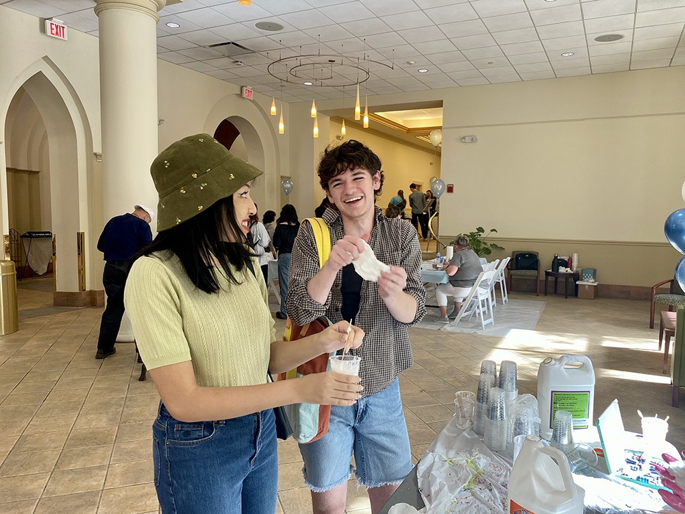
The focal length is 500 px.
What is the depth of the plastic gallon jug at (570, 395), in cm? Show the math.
Endpoints: (550, 357), (550, 439)
True size ≈ 25.5 cm
Apparent size = 439 - 357 = 82 px
Depth = focal length * true size / apparent size = 500 * 25.5 / 82 = 155.5 cm
